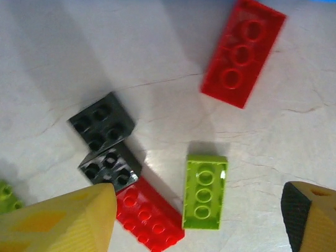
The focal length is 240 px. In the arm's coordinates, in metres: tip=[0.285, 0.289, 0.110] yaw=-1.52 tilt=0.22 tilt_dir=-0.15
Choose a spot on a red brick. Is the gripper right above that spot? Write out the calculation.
Red brick: at (149, 218)
Where the gripper would land: (192, 120)
Error right in the picture ≈ -0.035 m
Error up in the picture ≈ -0.073 m
Picture right, in the arm's axes = (cos(yaw), sin(yaw)) = (cos(-1.52), sin(-1.52)) = (0.051, -0.999)
Picture up, in the arm's axes = (-sin(yaw), cos(yaw)) = (0.999, 0.051)
Move = error right · picture right + error up · picture up = -0.035 · (0.051, -0.999) + (-0.073) · (0.999, 0.051) = (-0.075, 0.031) m
New position = tip + move = (0.285, 0.289) + (-0.075, 0.031) = (0.210, 0.320) m
Length of the move = √((-0.075)² + 0.031²) = 0.081 m
Lined up (within 0.02 m)? 0.081 ≥ 0.02, so no
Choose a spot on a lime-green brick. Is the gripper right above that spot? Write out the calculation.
Lime-green brick: at (204, 191)
Where the gripper would land: (192, 120)
Error right in the picture ≈ 0.009 m
Error up in the picture ≈ -0.059 m
Picture right, in the arm's axes = (cos(yaw), sin(yaw)) = (cos(-1.52), sin(-1.52)) = (0.051, -0.999)
Picture up, in the arm's axes = (-sin(yaw), cos(yaw)) = (0.999, 0.051)
Move = error right · picture right + error up · picture up = 0.009 · (0.051, -0.999) + (-0.059) · (0.999, 0.051) = (-0.058, -0.012) m
New position = tip + move = (0.285, 0.289) + (-0.058, -0.012) = (0.227, 0.277) m
Length of the move = √((-0.058)² + (-0.012)²) = 0.059 m
Lined up (within 0.02 m)? 0.059 ≥ 0.02, so no
